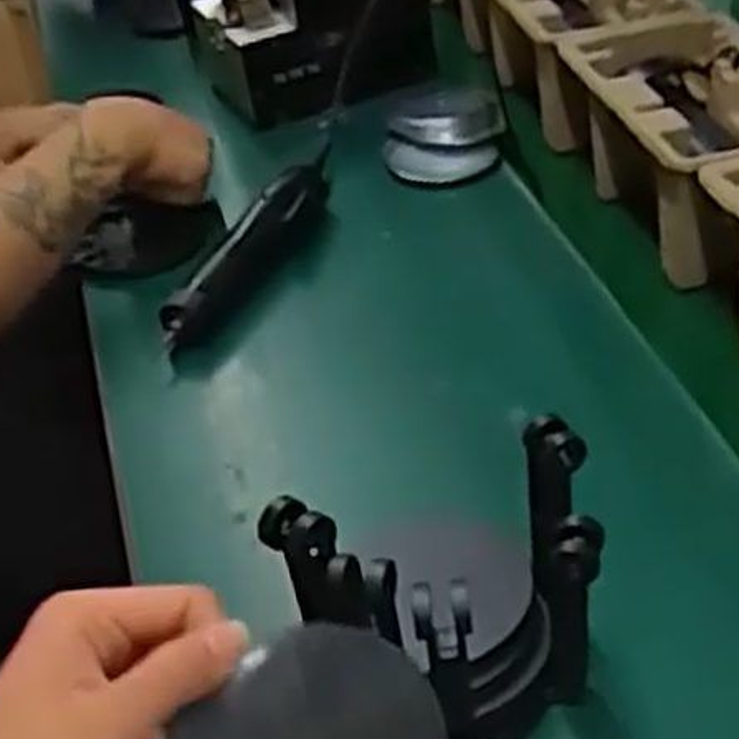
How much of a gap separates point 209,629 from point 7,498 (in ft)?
1.813

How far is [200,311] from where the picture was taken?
82.3 centimetres

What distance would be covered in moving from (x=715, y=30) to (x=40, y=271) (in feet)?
1.720

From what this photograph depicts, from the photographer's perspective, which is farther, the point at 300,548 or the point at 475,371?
the point at 475,371

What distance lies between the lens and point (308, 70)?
3.453ft

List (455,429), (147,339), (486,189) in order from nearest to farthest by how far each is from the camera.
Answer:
(455,429)
(147,339)
(486,189)

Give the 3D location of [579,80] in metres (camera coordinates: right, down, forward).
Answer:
(0.161, -0.221, 0.902)

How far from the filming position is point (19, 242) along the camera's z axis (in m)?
0.800

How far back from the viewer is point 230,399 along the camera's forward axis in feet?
2.621

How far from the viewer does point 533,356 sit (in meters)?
0.780

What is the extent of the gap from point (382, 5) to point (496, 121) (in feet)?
0.458

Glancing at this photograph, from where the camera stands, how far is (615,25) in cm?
93.1

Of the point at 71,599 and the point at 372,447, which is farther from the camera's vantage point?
the point at 372,447

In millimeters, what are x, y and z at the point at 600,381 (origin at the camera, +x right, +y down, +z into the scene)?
(149, 7, 748)

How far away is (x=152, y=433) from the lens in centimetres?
76.2

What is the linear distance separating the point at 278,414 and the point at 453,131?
32.4cm

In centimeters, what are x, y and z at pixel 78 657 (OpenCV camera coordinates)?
(-8.7, 8.7, 36.3)

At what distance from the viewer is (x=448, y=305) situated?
835 mm

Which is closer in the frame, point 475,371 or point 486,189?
point 475,371

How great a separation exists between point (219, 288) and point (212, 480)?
17.1 centimetres

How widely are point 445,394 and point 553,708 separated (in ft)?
0.898

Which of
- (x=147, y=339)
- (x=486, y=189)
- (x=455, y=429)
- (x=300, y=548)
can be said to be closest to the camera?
(x=300, y=548)

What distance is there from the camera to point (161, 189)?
930 mm
